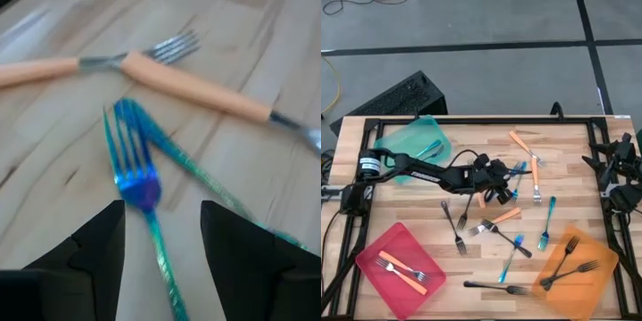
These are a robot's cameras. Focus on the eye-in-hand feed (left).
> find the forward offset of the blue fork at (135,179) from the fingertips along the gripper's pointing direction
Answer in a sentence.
The axial distance from the jaws to the blue fork at (135,179) is 6.1 centimetres.
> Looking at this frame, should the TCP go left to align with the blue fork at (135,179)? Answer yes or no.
Yes
